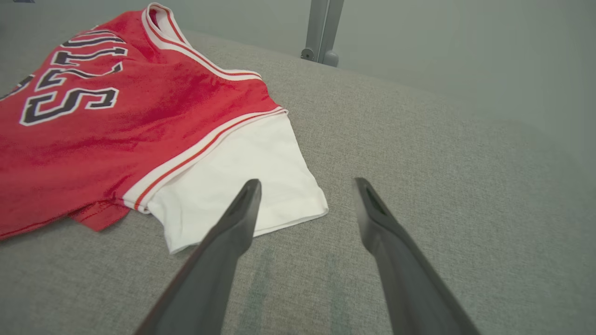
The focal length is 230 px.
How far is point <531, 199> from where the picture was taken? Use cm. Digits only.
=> 23.6
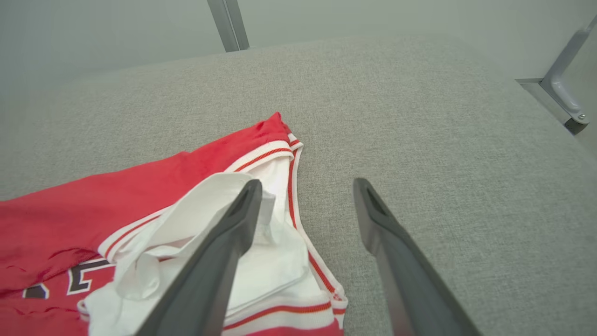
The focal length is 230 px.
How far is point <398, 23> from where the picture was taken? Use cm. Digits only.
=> 58.3
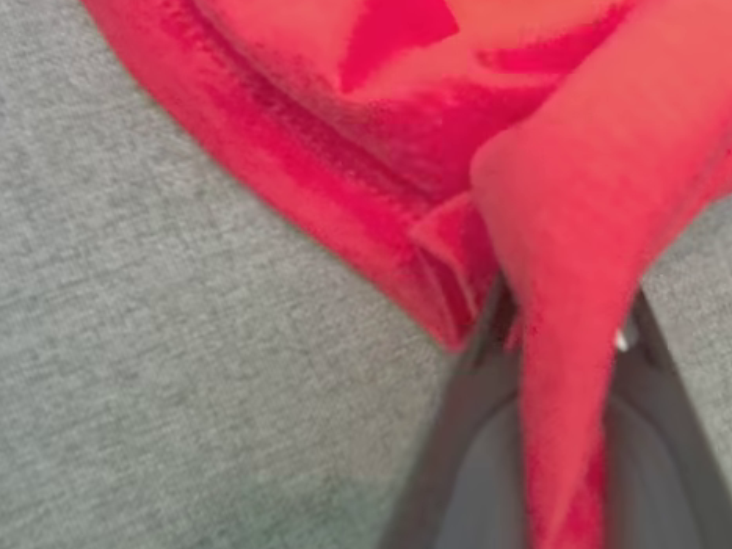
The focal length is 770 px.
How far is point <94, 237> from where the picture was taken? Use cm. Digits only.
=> 12.3
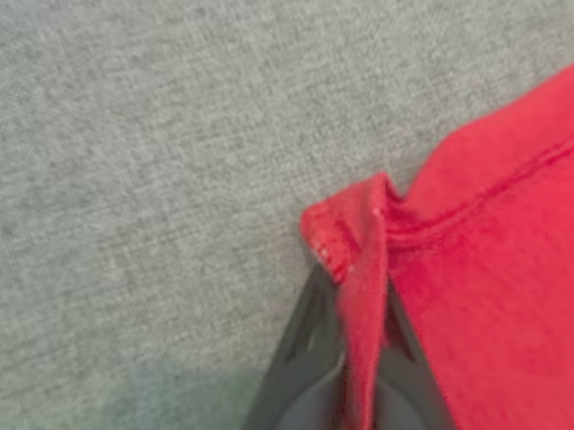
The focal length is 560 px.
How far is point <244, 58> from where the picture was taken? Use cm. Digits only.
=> 10.0
